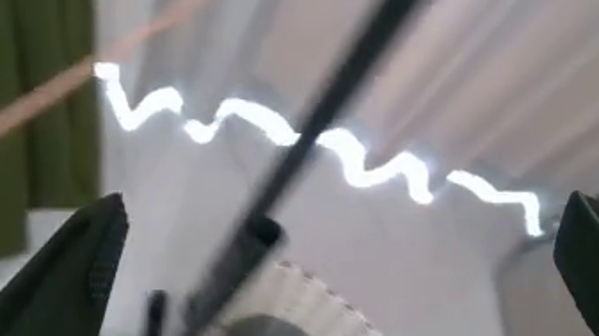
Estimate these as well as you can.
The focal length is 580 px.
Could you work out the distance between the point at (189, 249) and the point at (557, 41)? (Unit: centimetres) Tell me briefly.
The point at (189, 249) and the point at (557, 41) are 88.2cm apart.
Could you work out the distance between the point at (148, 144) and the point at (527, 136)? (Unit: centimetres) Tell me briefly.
The point at (148, 144) and the point at (527, 136) are 92.9cm apart.
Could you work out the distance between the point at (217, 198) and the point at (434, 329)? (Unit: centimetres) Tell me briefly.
The point at (217, 198) and the point at (434, 329) are 62.7cm apart.
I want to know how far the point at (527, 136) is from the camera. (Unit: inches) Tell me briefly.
The estimated depth of the point at (527, 136) from the camera is 57.7in.
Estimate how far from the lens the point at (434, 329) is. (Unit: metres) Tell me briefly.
Seen from the camera, the point at (434, 329) lies at a depth of 1.408m.
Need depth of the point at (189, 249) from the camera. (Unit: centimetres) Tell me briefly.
The depth of the point at (189, 249) is 124.0cm.
